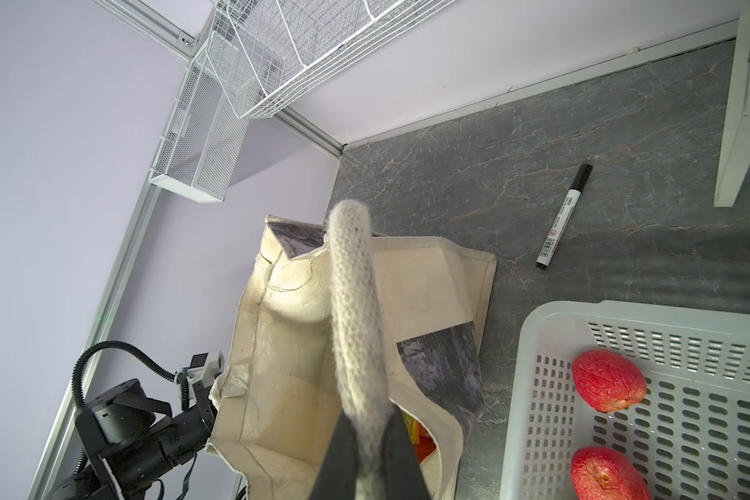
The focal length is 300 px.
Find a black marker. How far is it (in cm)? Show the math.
Location: (563, 216)
Opposite edges: (540, 267), (587, 163)
Span in the image = √((587 − 540)² + (267 − 163)²) = 114 px
Actual span ≈ 13.8 cm
Depth = focal length × actual span ÷ span in the image = 300 × 13.8 ÷ 114 = 36.3 cm
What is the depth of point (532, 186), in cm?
43.1
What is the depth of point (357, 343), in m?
0.085
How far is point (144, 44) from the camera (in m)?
0.590
